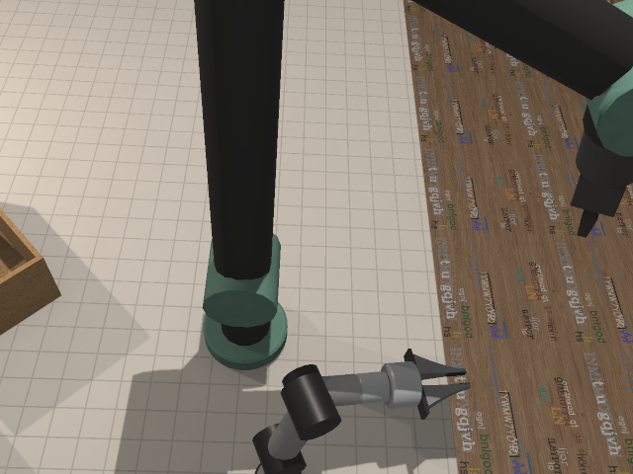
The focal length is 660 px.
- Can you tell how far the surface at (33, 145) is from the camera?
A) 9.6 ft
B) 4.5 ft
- B
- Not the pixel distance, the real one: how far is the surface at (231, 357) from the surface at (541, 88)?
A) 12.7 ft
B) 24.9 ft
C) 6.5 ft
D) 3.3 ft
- C
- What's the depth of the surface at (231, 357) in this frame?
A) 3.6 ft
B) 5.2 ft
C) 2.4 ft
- A
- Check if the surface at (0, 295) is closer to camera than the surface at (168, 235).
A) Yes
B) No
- A
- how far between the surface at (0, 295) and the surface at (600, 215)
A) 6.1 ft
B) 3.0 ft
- A
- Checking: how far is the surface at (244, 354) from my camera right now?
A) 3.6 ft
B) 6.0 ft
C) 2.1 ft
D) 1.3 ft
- A
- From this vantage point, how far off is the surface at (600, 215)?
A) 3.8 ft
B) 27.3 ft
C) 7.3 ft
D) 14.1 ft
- C
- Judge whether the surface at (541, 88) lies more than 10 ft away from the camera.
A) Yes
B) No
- B
